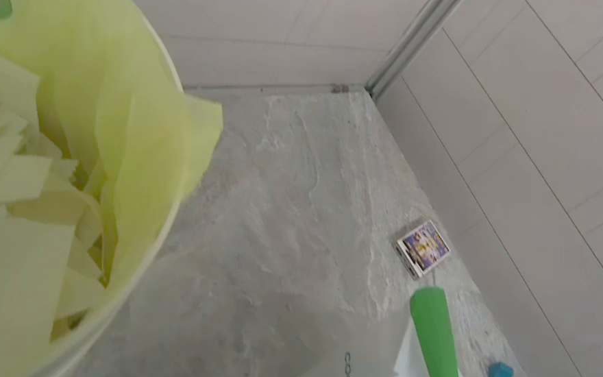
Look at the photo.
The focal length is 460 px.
Point to the small card box, then give the depth in mm. Answer: <423, 245>, 678 millimetres
What depth would a depth sensor at the camera report for the bin at <146, 62>? I need it in mm. Answer: Roughly 251 millimetres.
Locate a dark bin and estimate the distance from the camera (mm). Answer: I don't see any dark bin in this image.
